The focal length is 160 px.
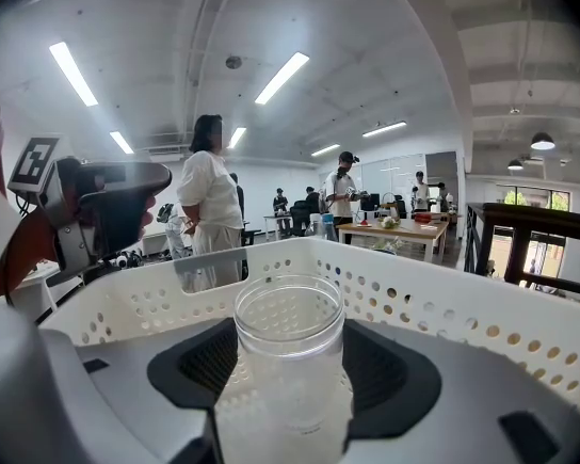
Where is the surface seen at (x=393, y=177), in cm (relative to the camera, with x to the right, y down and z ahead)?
(318.6, -170.4, 441.5)

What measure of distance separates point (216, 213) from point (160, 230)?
4424mm

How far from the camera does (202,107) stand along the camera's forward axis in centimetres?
298.2

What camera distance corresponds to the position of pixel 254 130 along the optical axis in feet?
15.554

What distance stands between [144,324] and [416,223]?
2.031m

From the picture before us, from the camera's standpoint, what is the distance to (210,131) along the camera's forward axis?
0.861 m

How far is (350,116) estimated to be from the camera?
13.680 feet

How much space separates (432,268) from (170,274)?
0.229 metres

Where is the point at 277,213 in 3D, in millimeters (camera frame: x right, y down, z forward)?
(-336, -503, 4441)

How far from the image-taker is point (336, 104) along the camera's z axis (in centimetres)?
357.1

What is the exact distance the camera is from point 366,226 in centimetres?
152.1

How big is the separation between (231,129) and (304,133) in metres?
2.514

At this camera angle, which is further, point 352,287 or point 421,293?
point 352,287

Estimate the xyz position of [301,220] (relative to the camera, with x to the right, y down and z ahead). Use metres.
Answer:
(0.241, -0.253, 3.456)

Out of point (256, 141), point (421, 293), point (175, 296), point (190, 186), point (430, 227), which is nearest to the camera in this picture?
point (421, 293)

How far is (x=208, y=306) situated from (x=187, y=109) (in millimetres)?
4258

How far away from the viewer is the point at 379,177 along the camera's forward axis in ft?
15.775

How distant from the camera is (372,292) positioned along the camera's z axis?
0.131 m

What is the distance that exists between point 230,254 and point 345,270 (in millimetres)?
127

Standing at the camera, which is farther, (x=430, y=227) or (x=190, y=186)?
(x=430, y=227)

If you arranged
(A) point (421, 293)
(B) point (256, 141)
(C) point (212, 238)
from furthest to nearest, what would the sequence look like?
(B) point (256, 141) → (C) point (212, 238) → (A) point (421, 293)

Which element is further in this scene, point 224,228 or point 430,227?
point 430,227

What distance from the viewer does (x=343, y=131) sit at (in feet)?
17.077
